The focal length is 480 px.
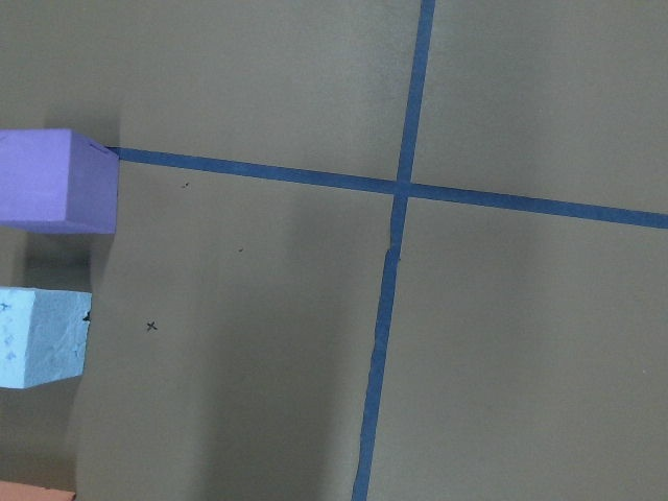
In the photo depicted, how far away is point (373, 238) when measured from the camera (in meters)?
0.345

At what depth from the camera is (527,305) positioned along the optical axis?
13.10 inches

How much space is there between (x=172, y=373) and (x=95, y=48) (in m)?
0.257

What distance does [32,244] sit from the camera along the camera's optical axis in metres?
0.363

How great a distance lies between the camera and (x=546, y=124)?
344 millimetres

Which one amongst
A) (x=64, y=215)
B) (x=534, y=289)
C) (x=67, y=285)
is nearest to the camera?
(x=64, y=215)

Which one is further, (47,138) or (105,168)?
(105,168)

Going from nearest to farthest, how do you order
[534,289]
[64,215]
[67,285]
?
[64,215], [534,289], [67,285]

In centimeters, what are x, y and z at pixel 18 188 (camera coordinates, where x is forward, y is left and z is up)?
(30.5, 20.1, 3.8)

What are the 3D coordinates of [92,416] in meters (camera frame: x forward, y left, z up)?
(0.347, 0.175, -0.121)

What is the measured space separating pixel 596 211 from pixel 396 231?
0.456ft

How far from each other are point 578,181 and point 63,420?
1.331 ft

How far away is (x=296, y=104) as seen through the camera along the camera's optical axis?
359mm

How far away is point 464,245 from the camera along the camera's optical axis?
1.115ft

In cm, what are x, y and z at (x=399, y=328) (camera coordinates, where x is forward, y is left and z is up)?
(33.7, -4.5, -5.5)

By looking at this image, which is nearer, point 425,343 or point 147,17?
point 425,343

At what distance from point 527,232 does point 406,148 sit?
104mm

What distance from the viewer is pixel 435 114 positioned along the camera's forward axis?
13.79 inches

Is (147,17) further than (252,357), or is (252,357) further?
(147,17)

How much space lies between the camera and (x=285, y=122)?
1.174ft

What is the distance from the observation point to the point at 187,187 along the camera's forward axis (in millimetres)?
359

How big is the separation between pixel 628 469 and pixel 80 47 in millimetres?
500

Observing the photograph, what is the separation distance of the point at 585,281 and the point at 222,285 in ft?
0.832
